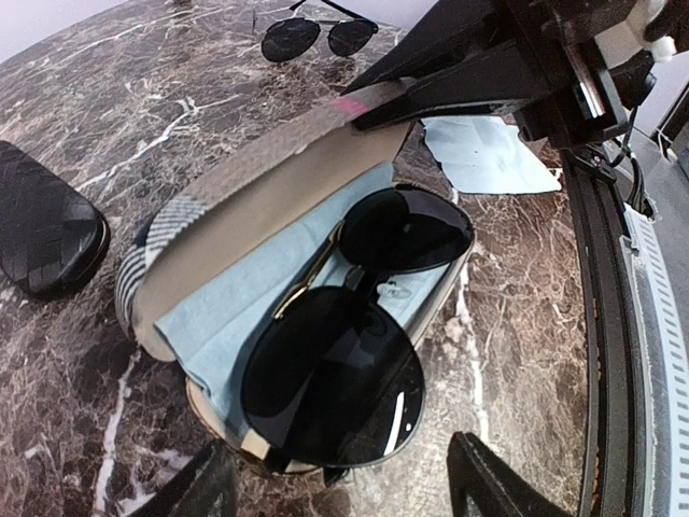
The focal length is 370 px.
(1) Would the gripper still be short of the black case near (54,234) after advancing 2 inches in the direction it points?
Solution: Yes
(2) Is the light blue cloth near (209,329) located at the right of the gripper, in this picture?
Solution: No
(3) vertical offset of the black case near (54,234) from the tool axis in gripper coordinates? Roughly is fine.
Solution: Up 4 centimetres
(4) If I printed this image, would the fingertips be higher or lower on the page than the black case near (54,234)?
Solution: Lower
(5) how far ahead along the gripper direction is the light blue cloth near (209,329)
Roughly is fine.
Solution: 3 centimetres
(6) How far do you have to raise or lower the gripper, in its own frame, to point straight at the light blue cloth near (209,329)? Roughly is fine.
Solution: Up 2 centimetres
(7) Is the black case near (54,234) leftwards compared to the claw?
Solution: Yes
